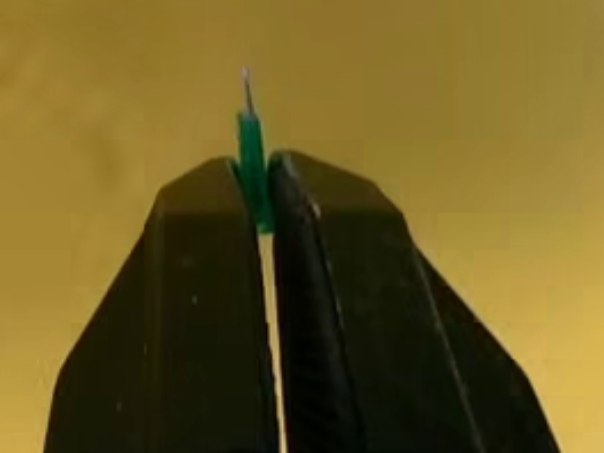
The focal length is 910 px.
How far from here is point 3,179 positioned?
0.115 meters

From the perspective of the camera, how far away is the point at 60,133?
0.381 feet

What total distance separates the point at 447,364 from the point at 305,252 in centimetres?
1.5

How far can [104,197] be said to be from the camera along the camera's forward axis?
12.1cm

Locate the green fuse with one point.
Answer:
[248, 170]

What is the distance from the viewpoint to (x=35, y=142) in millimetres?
115

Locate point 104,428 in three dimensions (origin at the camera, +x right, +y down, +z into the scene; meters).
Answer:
(-0.014, 0.014, 0.064)

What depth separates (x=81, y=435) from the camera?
64mm

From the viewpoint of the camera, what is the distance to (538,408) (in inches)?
2.81

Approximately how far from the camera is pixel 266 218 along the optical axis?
9.3 centimetres

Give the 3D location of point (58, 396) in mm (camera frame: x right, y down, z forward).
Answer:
(-18, 13, 67)

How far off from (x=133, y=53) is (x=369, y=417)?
0.223ft

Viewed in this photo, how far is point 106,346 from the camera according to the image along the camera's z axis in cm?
6.9
